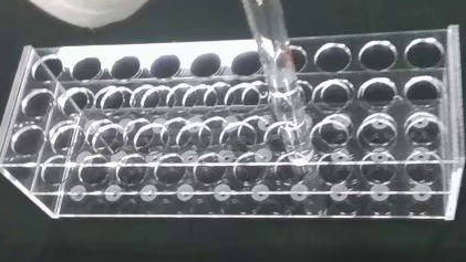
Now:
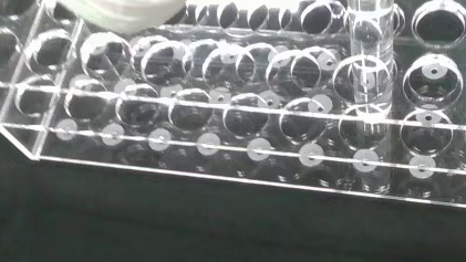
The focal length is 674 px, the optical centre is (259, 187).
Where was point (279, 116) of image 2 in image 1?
[233, 167]
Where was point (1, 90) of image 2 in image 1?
[31, 168]
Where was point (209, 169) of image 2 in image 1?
[187, 211]
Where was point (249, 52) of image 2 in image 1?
[207, 125]
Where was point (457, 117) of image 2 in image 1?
[357, 156]
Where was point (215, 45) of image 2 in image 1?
[183, 122]
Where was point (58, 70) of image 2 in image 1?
[69, 150]
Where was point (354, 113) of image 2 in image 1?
[287, 159]
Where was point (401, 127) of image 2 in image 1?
[318, 166]
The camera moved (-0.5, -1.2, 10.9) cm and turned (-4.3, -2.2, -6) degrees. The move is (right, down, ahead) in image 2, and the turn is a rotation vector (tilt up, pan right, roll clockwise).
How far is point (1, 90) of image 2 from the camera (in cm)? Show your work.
Match in image 1: (31, 168)
Lens distortion: small
Corrected for the turn = (31, 168) rotated by (4.3, 2.2, 6) degrees = (64, 95)
Shift in x = 64 - 1 = 63 px
Pixels from centre = 64 - 259 = -195 px
Depth = (focal length · move right - pixels from centre · move ahead) / shift = (674 · (-0.5) - (-195) · 10.9) / 63 = (-337 - (-2125.5)) / 63 = 1788.5 / 63 = 28.4 cm
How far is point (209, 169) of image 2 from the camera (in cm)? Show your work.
Match in image 1: (187, 211)
Lens distortion: small
Corrected for the turn = (187, 211) rotated by (4.3, 2.2, 6) degrees = (214, 154)
Shift in y = 154 - 169 = -15 px
Pixels from centre = 154 - 187 = -33 px
Depth = (focal length · move down - pixels from centre · move ahead) / shift = (674 · (-1.2) - (-33) · 10.9) / (-15) = (-808.8 - (-359.7)) / (-15) = -449.1 / (-15) = 29.9 cm
